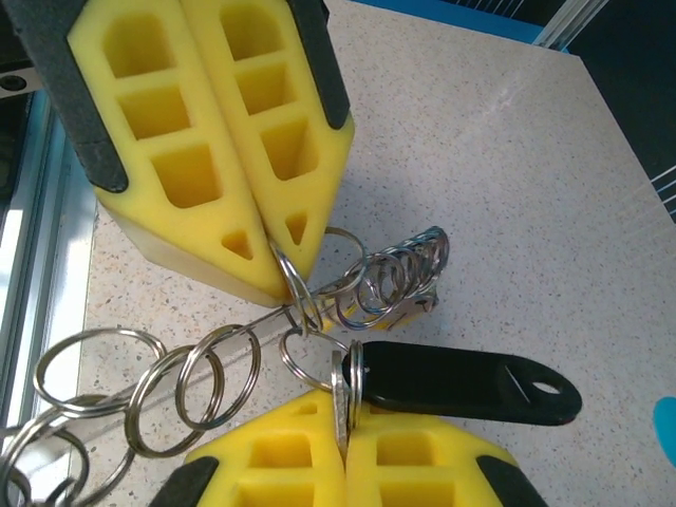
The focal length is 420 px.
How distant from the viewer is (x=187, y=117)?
3.06 inches

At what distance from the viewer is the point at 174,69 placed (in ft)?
0.24

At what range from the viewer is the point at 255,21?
82 millimetres

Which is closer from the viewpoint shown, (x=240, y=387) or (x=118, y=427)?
(x=118, y=427)

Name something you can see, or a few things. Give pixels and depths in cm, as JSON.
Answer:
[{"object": "dark plastic key tag", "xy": [465, 386], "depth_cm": 8.3}]

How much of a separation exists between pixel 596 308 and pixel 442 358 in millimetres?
437

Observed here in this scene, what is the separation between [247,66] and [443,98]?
0.50 m

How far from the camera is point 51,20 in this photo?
0.223 ft

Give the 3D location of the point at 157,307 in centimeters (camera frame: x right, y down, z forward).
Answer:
(-13.1, 3.6, 29.7)

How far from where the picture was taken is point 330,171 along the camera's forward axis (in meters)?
0.09

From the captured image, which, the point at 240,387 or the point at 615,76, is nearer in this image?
the point at 240,387

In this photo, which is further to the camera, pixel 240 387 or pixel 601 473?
pixel 601 473

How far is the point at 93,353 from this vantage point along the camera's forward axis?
0.889 feet

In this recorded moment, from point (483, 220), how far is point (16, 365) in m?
0.42

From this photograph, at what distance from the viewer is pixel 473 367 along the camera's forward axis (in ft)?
0.29

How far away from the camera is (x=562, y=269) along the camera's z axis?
453 mm

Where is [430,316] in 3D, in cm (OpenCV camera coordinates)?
(8.1, 5.2, 37.0)

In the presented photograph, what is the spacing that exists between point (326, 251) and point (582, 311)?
11.18 inches
